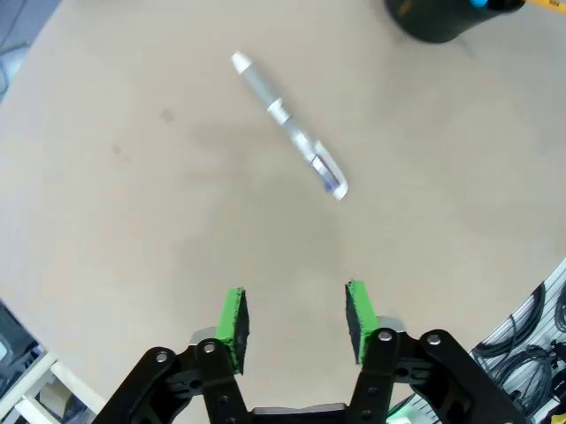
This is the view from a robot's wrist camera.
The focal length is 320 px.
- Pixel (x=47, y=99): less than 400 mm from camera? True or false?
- True
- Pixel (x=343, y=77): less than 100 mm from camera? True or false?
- False
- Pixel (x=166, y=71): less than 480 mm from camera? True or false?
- True
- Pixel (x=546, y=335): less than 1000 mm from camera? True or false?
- True
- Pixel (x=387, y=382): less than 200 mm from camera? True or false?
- True
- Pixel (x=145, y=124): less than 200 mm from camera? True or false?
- False
